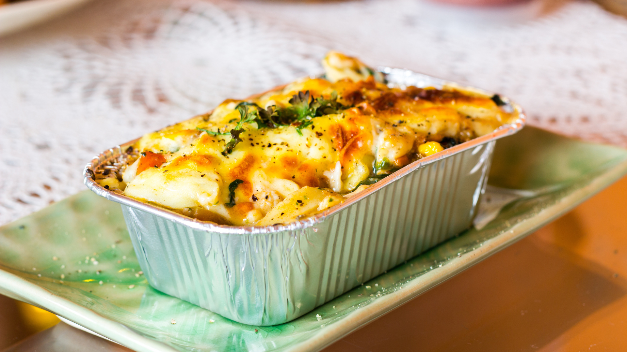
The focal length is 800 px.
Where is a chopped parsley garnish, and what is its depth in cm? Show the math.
Pixel: (280, 115)
Endpoints: (197, 129), (348, 106)
Apparent size = √((348 − 197)² + (129 − 106)²) = 153 px
Actual size ≈ 6.0 cm
Depth = focal length × actual size / apparent size = 800 × 6.0 / 153 = 31.4 cm
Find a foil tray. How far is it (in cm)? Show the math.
Pixel: (315, 240)
Endpoints: (146, 277), (522, 124)
Apparent size = √((522 − 146)² + (277 − 124)²) = 406 px
Actual size ≈ 14.7 cm
Depth = focal length × actual size / apparent size = 800 × 14.7 / 406 = 29.0 cm
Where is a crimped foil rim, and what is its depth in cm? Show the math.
Pixel: (314, 217)
Endpoints: (95, 192), (522, 126)
Apparent size = √((522 − 95)² + (192 − 126)²) = 432 px
Actual size ≈ 15.0 cm
Depth = focal length × actual size / apparent size = 800 × 15.0 / 432 = 27.8 cm
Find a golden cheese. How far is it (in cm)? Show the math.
Pixel: (299, 146)
Endpoints: (102, 183), (516, 114)
Apparent size = √((516 − 102)² + (183 − 114)²) = 420 px
Actual size ≈ 15.8 cm
Depth = focal length × actual size / apparent size = 800 × 15.8 / 420 = 30.1 cm
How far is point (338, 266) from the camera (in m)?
0.293
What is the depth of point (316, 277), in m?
0.284
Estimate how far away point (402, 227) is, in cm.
31.9
